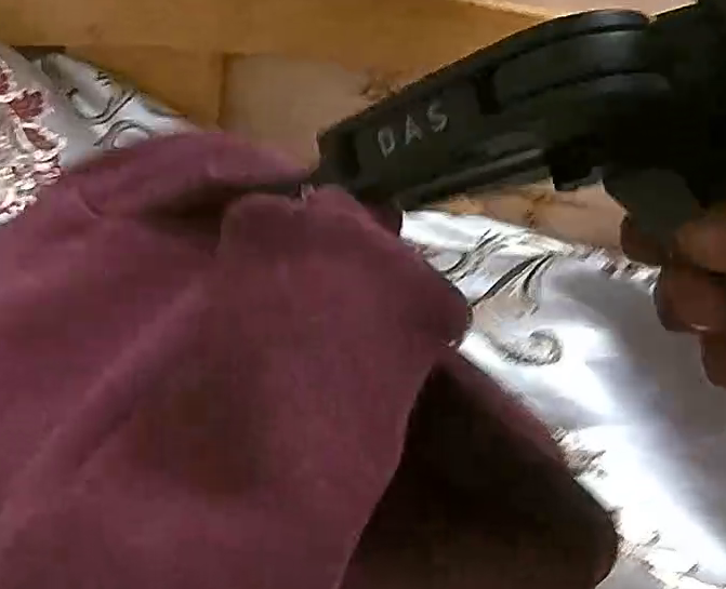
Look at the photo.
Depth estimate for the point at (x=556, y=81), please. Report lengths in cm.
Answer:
approx. 15.3 cm
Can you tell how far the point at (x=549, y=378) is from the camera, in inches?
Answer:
approx. 12.6 in
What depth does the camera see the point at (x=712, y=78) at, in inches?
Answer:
approx. 6.0 in
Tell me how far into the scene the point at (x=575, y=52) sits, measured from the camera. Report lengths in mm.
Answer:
approx. 153 mm
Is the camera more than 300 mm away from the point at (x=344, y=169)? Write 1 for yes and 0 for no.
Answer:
0
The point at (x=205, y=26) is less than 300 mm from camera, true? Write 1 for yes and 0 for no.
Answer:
0
